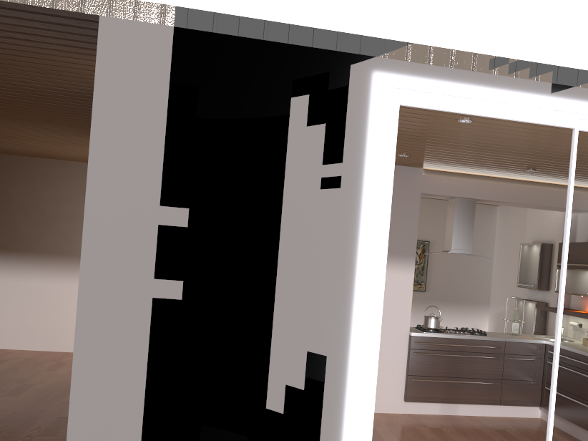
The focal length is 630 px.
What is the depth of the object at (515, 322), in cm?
754.1
